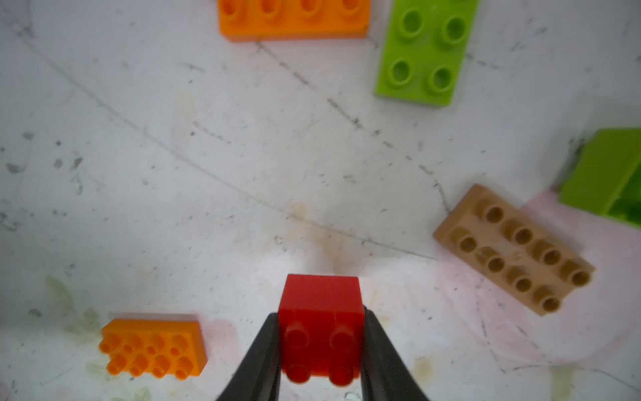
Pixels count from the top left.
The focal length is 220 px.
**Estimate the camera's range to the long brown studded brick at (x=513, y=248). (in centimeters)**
10.6 cm

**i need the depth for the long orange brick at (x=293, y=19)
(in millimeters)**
92 mm

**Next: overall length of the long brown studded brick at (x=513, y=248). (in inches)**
2.6 in

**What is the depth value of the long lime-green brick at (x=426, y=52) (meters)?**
0.089 m

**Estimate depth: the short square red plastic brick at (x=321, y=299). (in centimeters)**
8.7 cm

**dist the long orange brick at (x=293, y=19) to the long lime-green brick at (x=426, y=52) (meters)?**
0.055 m

